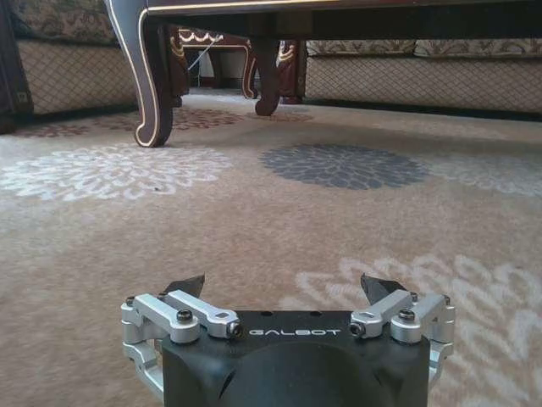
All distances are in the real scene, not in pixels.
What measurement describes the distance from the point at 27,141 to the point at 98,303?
0.814 m

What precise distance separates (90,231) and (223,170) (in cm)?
32.1

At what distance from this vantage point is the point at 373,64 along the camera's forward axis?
161.0 cm

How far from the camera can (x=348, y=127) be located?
1.212 meters

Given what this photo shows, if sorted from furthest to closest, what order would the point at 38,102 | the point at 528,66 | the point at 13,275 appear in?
the point at 528,66, the point at 38,102, the point at 13,275

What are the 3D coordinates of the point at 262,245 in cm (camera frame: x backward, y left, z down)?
(-40.8, 0.5, 4.9)

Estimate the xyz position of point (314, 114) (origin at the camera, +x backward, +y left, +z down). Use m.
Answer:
(-1.519, -0.223, -0.421)

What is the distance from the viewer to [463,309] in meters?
0.303

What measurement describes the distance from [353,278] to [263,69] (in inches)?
47.14

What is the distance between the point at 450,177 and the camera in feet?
2.204

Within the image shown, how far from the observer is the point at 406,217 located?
491mm

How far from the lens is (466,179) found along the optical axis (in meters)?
0.667

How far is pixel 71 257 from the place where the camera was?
1.219 ft

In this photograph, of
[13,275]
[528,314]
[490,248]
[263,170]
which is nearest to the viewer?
[528,314]

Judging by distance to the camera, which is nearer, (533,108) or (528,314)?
(528,314)

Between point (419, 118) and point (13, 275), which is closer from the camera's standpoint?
point (13, 275)

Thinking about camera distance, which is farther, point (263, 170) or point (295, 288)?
point (263, 170)

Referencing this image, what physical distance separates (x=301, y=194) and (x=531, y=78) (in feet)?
4.639

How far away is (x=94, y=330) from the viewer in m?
0.271

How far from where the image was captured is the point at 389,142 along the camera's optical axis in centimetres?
97.1

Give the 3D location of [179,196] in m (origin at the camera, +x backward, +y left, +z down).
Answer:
(-0.551, 0.144, -0.016)

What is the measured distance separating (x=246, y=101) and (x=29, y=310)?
182.0 centimetres

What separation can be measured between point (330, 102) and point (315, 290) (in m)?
1.658
